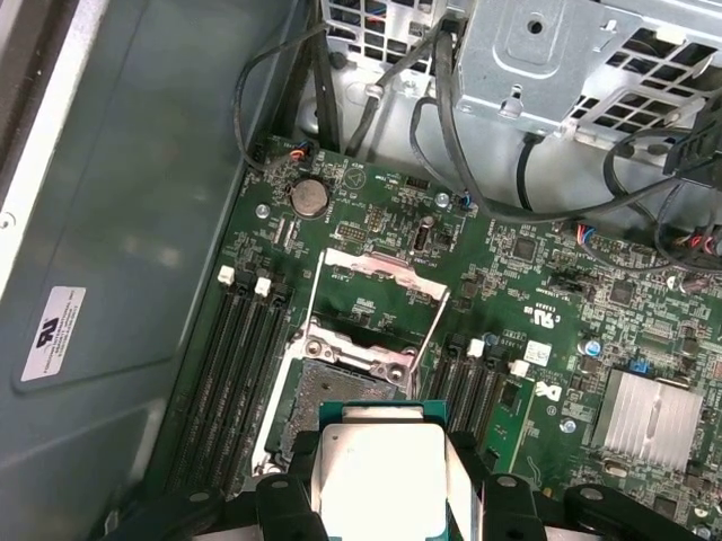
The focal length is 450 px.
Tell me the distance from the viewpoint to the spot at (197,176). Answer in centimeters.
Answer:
20.4
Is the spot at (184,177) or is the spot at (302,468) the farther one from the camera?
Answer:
spot at (184,177)
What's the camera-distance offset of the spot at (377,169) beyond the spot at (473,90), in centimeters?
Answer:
8.3
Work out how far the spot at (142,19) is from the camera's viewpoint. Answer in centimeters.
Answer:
13.1
